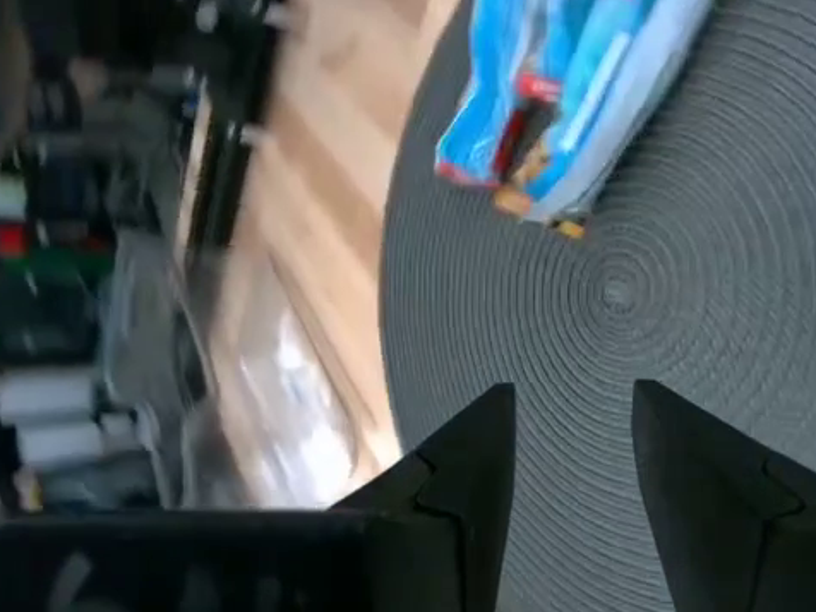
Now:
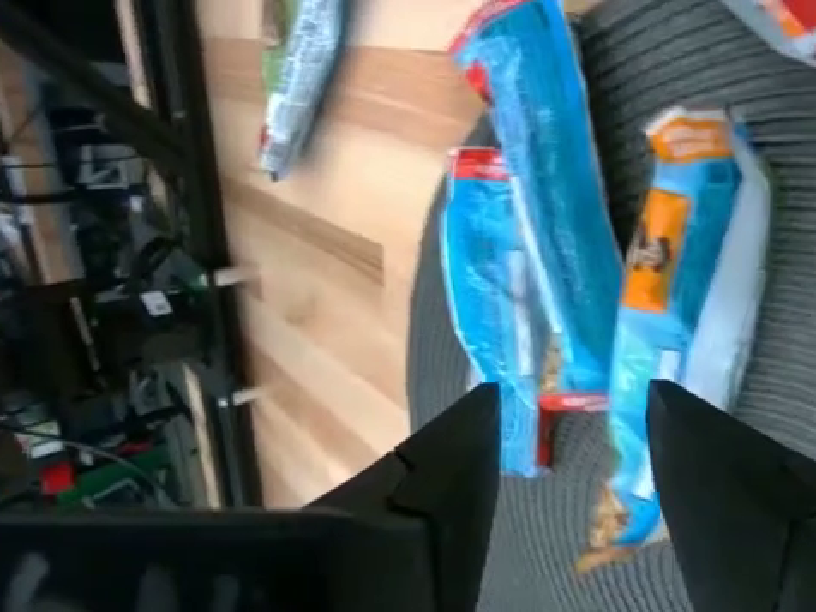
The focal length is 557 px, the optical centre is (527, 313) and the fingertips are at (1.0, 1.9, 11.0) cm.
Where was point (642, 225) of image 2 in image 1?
out of view
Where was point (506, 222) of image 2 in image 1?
out of view
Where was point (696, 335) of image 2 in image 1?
[645, 26]
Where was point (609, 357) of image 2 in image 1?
[576, 43]
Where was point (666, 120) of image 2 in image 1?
out of view
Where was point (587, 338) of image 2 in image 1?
[569, 22]
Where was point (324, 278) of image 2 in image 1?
[369, 24]
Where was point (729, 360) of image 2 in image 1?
[662, 62]
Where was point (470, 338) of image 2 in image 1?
[482, 40]
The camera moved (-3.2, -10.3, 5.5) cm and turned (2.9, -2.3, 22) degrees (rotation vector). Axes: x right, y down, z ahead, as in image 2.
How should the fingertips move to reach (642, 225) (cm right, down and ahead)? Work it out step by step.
Match in image 1: out of view, so can't triangulate
Depth by eye ≈ 13.7 cm
Right of the camera = (x − centre x) × depth / focal length = (642 − 527) × 13.7 / 557 = 2.8 cm
Down from the camera = (y − centre y) × depth / focal length = (225 − 313) × 13.7 / 557 = -2.2 cm
From the fingertips = (right, down, depth) − fingertips = (2.8, -2.2, 13.7) − (1.0, 1.9, 11.0) = (1.8, -4.1, 2.7) cm
Would closing now pinch that exact spot? no
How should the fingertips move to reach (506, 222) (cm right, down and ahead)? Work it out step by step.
Match in image 1: out of view, so can't triangulate
Depth by eye ≈ 18.1 cm
Right of the camera = (x − centre x) × depth / focal length = (506 − 527) × 18.1 / 557 = -0.7 cm
Down from the camera = (y − centre y) × depth / focal length = (222 − 313) × 18.1 / 557 = -3.0 cm
From the fingertips = (right, down, depth) − fingertips = (-0.7, -3.0, 18.1) − (1.0, 1.9, 11.0) = (-1.7, -4.9, 7.1) cm
Would closing now pinch that exact spot? no
